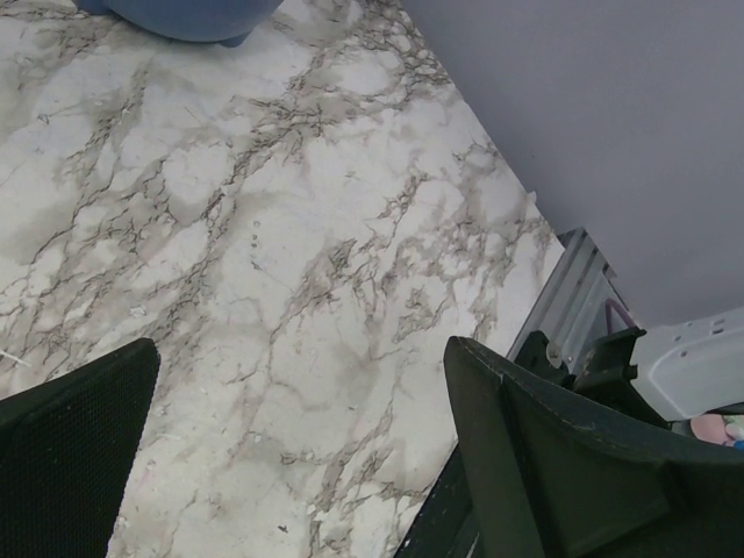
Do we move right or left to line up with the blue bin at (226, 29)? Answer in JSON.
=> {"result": "left"}
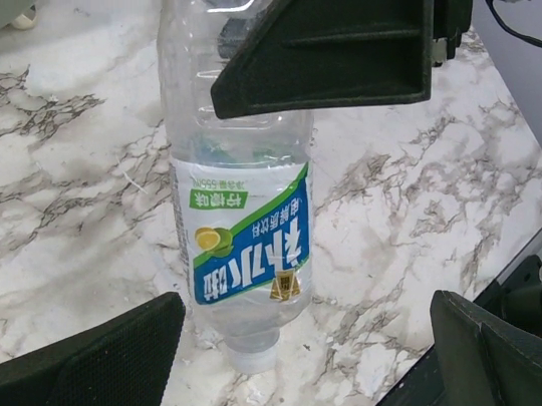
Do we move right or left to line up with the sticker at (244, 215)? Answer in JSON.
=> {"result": "left"}
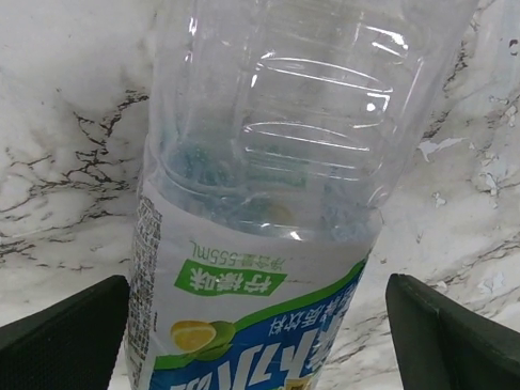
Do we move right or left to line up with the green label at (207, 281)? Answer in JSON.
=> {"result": "left"}
